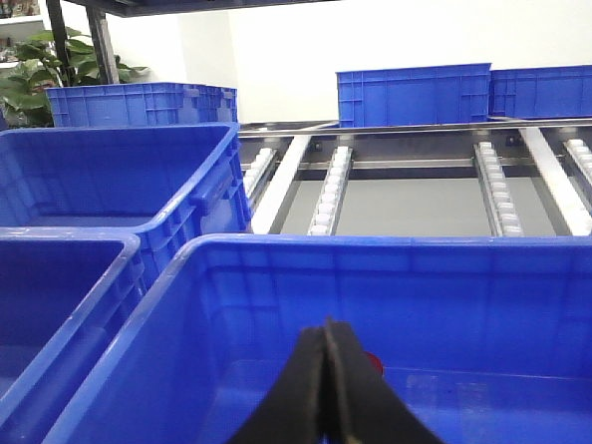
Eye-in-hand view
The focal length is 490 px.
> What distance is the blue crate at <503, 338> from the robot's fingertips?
About 0.394m.
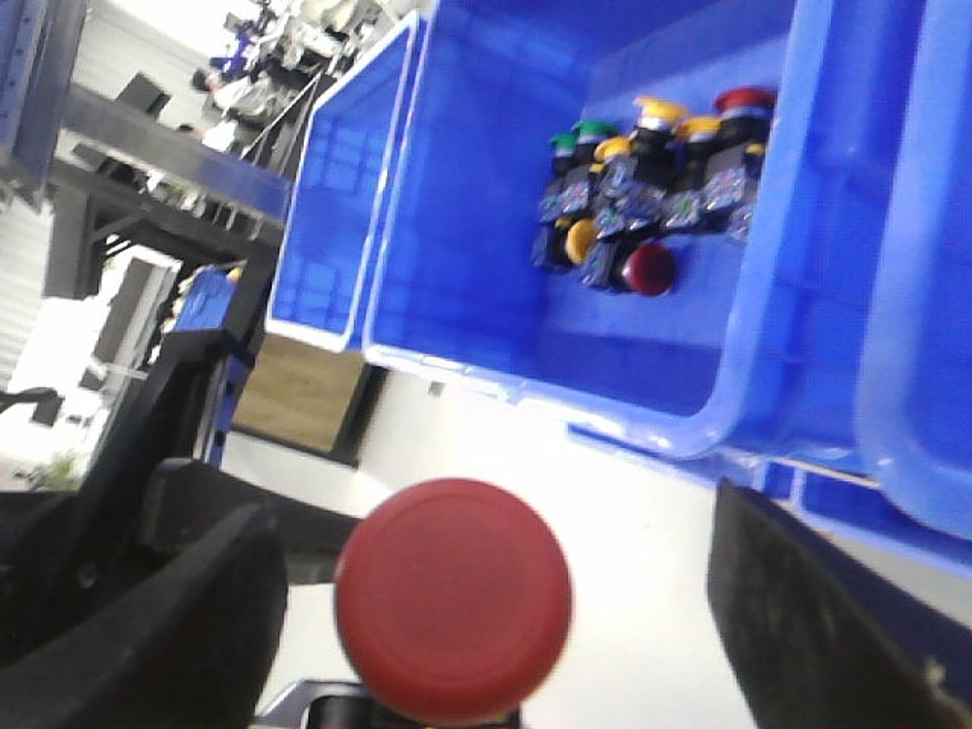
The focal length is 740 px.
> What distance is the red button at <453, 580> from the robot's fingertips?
About 0.009m.
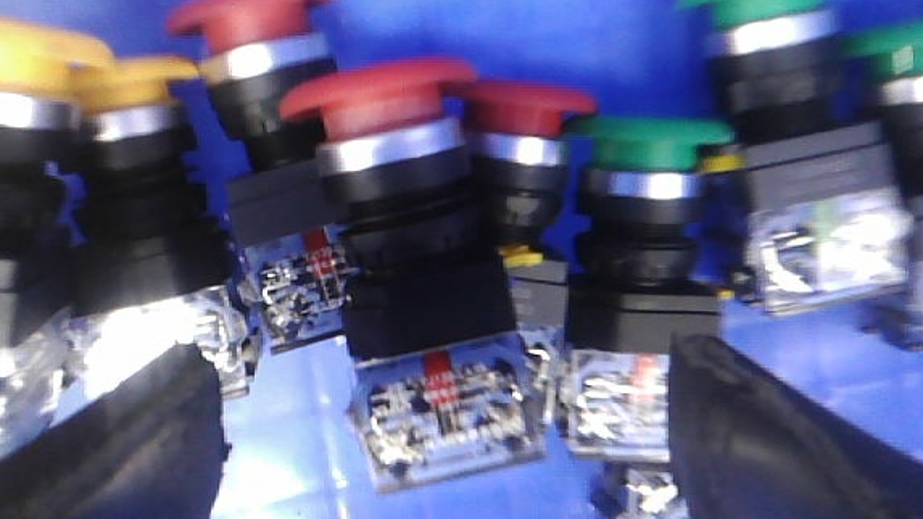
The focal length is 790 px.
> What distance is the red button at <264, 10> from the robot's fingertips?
About 0.085m.
